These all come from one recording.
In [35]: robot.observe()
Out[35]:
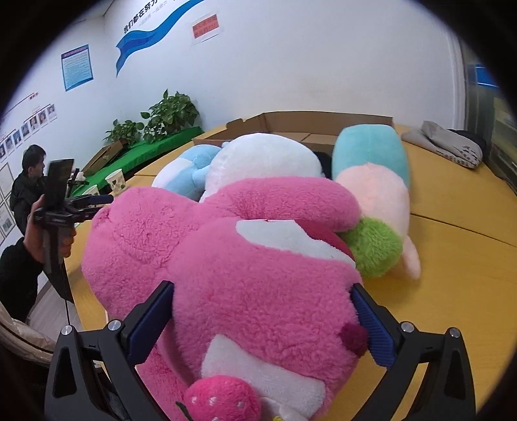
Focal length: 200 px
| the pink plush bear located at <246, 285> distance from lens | 3.5in |
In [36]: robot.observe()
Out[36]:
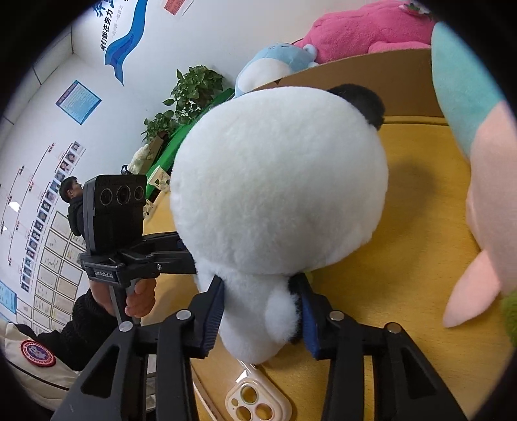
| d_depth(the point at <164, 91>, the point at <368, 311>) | 51.0in |
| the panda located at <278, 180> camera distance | 3.4in |
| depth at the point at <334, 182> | 3.3in |
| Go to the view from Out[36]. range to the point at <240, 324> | 4.2in |
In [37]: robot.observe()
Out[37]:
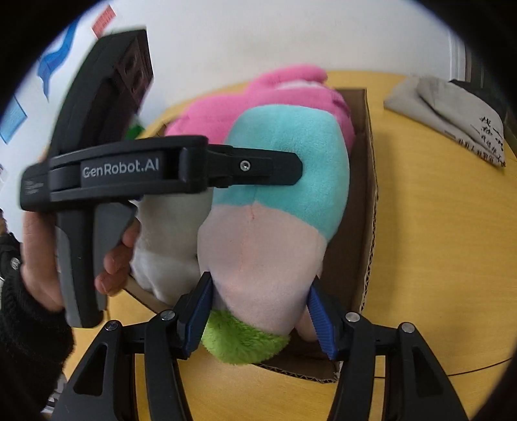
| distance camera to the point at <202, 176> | 2.7in |
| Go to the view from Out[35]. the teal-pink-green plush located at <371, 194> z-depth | 6.0in |
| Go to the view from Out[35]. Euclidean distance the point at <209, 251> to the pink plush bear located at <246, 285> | 1.1in |
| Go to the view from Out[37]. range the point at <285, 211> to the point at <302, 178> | 0.9in |
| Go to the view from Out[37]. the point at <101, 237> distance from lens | 3.8in |
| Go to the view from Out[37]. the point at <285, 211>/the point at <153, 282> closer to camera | the point at <285, 211> |
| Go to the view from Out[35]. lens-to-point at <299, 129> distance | 23.9in |
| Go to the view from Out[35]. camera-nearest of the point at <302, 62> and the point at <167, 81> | the point at <302, 62> |
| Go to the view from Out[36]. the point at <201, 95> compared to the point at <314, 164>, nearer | the point at <314, 164> |
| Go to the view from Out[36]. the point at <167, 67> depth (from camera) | 42.6in |
